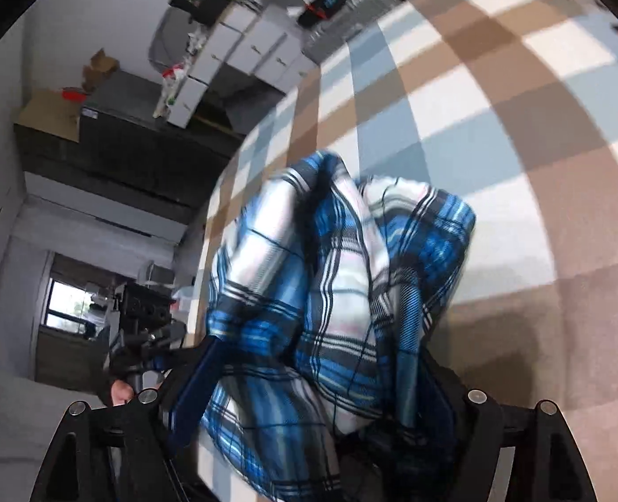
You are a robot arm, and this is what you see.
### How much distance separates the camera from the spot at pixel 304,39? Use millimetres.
The spot at pixel 304,39 appears at a camera distance of 965 millimetres.

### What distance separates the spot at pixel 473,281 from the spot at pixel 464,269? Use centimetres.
In the real scene, the spot at pixel 473,281 and the spot at pixel 464,269 are separated by 0.8 centimetres, point to point.

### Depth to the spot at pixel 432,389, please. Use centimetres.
The spot at pixel 432,389 appears at a camera distance of 8.2 centimetres.

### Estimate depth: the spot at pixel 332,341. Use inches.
The spot at pixel 332,341 sits 4.6 inches from the camera.

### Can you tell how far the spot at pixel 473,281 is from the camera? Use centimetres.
From the lens, the spot at pixel 473,281 is about 11.8 centimetres away.

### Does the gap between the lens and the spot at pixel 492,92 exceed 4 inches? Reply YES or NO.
YES

